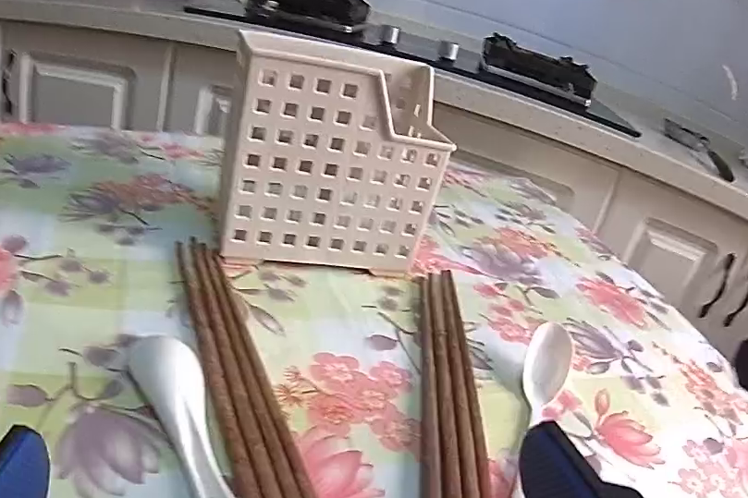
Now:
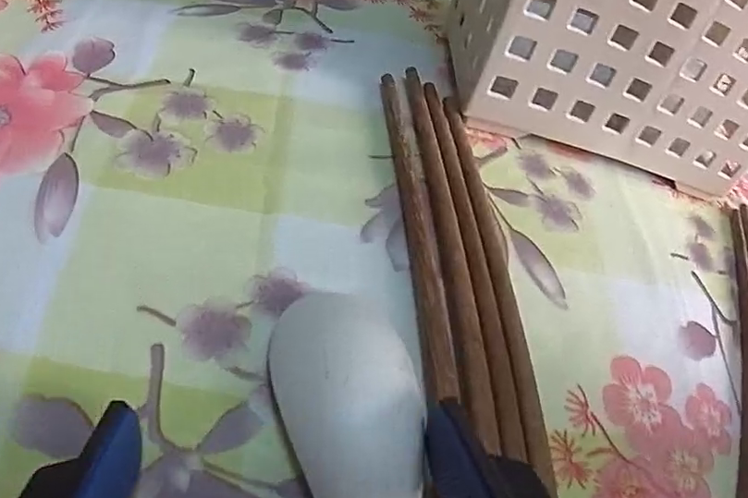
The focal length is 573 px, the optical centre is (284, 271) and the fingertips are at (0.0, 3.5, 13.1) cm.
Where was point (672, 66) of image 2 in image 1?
[334, 200]
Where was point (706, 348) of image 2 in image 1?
[388, 345]
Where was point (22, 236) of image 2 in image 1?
out of view
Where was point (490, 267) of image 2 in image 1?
[236, 322]
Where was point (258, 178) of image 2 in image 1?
[112, 295]
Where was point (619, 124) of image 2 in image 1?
[314, 242]
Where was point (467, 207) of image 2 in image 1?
[222, 297]
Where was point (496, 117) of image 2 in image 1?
[240, 254]
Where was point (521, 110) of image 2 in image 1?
[252, 246]
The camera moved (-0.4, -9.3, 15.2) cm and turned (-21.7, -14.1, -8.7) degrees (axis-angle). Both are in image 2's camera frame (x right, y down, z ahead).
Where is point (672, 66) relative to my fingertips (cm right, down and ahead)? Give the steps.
Same point in image 1: (334, 200)
Lens distortion: too large to triangulate
Depth by eye ≈ 16.3 cm
Right of the camera ≈ 14.1 cm
Down from the camera ≈ -7.4 cm
Offset = (right, down, depth) - fingertips = (14.1, -7.4, 16.3) - (0.0, 3.5, 13.1) = (14.1, -10.9, 3.2) cm
Between the fingers? no
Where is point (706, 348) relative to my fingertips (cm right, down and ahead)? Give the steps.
Same point in image 1: (388, 345)
Lens distortion: too large to triangulate
Depth by eye ≈ 16.4 cm
Right of the camera ≈ 15.2 cm
Down from the camera ≈ 2.8 cm
Offset = (right, down, depth) - fingertips = (15.2, 2.8, 16.4) - (0.0, 3.5, 13.1) = (15.2, -0.7, 3.3) cm
Between the fingers? no
